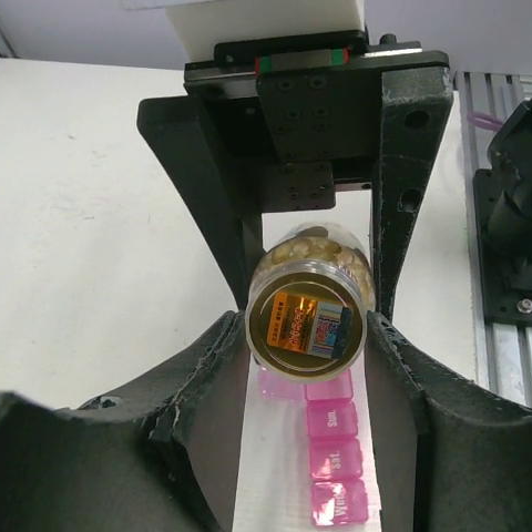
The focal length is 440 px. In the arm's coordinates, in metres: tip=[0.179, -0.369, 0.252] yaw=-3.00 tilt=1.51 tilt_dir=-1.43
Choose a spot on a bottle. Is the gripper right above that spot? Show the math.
Bottle: pixel (310, 298)
Going straight down, the gripper lands at: (307, 322)
Error right in the picture ≈ 0.001 m
Error up in the picture ≈ 0.002 m
Picture right, in the arm's axes = (cos(yaw), sin(yaw)) = (cos(-3.00), sin(-3.00)) = (-0.990, -0.141)
Picture up, in the arm's axes = (-sin(yaw), cos(yaw)) = (0.141, -0.990)
Move = error right × picture right + error up × picture up = 0.001 × (-0.990, -0.141) + 0.002 × (0.141, -0.990) = (-0.001, -0.002) m
Goal = tip + move = (0.179, -0.369) + (-0.001, -0.002) = (0.178, -0.371) m
Distance to move = √((-0.001)² + (-0.002)²) = 0.002 m
Lined up (within 0.02 m)? 0.002 < 0.02, so yes
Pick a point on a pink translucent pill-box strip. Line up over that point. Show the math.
Pink translucent pill-box strip: pixel (330, 418)
Going straight down, the gripper lands at: (307, 322)
Error right in the picture ≈ 0.015 m
Error up in the picture ≈ 0.032 m (as if seen from straight overhead; perspective puts the point's pixel below the landing spot)
Picture right, in the arm's axes = (cos(yaw), sin(yaw)) = (cos(-3.00), sin(-3.00)) = (-0.990, -0.141)
Picture up, in the arm's axes = (-sin(yaw), cos(yaw)) = (0.141, -0.990)
Move = error right × picture right + error up × picture up = 0.015 × (-0.990, -0.141) + 0.032 × (0.141, -0.990) = (-0.010, -0.034) m
Goal = tip + move = (0.179, -0.369) + (-0.010, -0.034) = (0.169, -0.403) m
Distance to move = √((-0.010)² + (-0.034)²) = 0.035 m
Lined up to begin with (within 0.02 m)? 0.035 ≥ 0.02, so no
